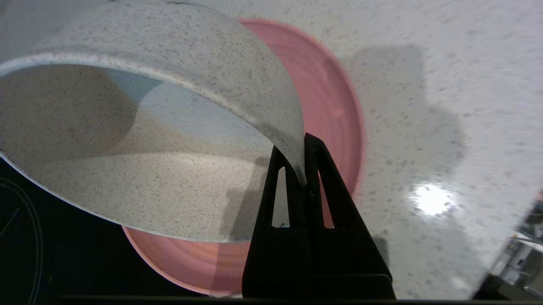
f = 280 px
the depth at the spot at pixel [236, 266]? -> 20.1 cm.
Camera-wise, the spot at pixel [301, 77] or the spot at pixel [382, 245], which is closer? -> The spot at pixel [382, 245].
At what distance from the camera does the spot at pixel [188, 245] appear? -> 21.8 cm.
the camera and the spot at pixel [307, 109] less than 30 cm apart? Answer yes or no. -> Yes.
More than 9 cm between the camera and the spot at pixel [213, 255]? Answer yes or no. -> Yes.
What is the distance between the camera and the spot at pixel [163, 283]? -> 22.7 cm.
